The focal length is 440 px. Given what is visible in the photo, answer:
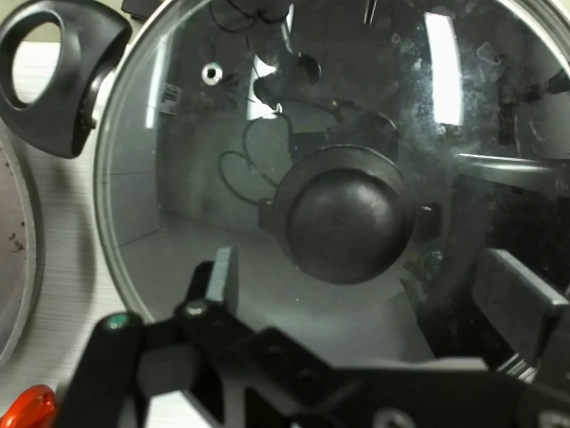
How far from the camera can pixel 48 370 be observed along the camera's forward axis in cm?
36.7

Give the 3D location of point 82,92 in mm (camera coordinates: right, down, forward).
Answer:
(-105, -63, 224)

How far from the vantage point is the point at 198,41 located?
208 mm

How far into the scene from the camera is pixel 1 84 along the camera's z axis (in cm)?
21.9

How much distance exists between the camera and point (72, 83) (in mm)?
222

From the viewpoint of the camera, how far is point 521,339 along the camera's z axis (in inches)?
5.35

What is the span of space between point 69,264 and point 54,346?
0.073 m

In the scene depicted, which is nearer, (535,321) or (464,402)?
(464,402)

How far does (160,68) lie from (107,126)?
39 millimetres

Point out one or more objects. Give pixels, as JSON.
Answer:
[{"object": "lid", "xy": [348, 223]}]

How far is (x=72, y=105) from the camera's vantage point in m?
0.225

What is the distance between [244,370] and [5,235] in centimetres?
34.1

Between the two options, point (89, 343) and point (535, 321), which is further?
point (535, 321)

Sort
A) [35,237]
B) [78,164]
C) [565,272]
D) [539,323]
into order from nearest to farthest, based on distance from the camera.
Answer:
[539,323]
[565,272]
[35,237]
[78,164]

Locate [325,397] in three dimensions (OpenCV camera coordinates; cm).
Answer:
(0.7, 3.3, 7.9)

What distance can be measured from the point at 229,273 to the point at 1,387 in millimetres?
355

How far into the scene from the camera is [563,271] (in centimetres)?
20.6

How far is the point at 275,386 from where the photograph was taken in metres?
0.083
